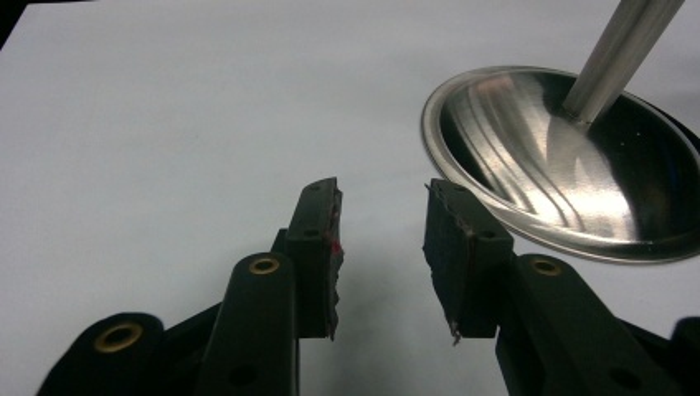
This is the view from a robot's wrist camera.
Estimate depth: the surface at (606, 63). Give it in centimetres. -> 15.4
Relative to the surface at (258, 198), how far back does the surface at (184, 109) sit? Give it in centimetres. -> 4.0
distance the surface at (258, 198) and the surface at (251, 230)
Give it in centimetres. -> 1.7
I need to know if the surface at (304, 230) is closer than 18 cm to the camera. Return a boolean. -> true
camera-to-surface at (165, 146) minus camera-to-surface at (146, 261)? Give it in centimetres. -> 4.2
Work out how far the surface at (251, 230) is from the camera's viewpoint. Give it in centimetres. -> 14.3
